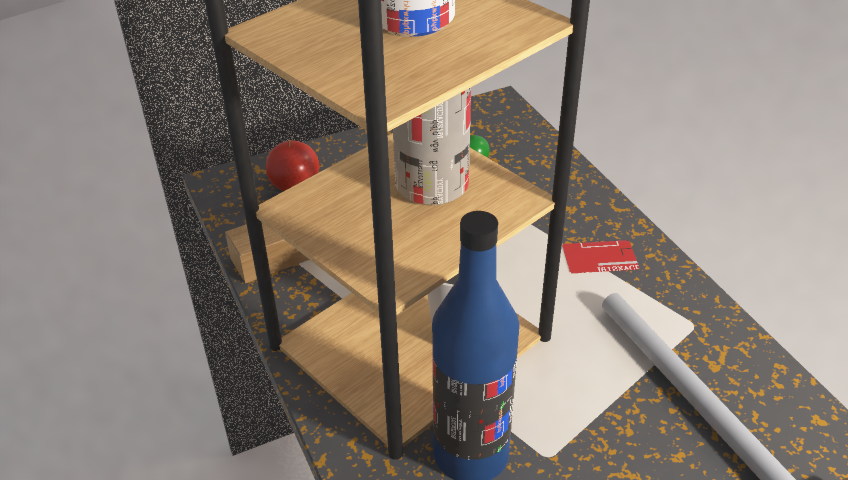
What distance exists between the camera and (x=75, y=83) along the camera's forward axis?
3.243 m

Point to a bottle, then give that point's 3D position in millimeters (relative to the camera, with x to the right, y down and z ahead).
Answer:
[474, 361], at (43, 103, 762)

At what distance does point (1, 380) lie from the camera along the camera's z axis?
2206 mm

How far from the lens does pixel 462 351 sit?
759 millimetres

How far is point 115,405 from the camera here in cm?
214.3

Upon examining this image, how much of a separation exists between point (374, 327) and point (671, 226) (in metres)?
1.760

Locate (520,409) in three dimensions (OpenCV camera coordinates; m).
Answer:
(0.101, 0.178, 0.947)

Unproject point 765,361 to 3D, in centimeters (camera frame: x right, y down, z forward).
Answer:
(37.5, 13.4, 99.3)

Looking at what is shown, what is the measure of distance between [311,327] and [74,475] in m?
1.237

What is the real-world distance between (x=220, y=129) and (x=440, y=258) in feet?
2.596

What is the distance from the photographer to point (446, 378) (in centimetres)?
79.2

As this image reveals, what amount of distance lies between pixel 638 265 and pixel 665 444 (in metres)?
0.265

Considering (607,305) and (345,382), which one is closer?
(345,382)

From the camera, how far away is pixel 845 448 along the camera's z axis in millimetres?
905

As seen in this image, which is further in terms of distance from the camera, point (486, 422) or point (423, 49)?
point (486, 422)

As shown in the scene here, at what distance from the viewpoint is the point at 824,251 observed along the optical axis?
2.516 meters

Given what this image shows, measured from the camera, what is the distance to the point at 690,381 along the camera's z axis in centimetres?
94.1

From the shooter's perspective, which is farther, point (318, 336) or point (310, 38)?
point (318, 336)
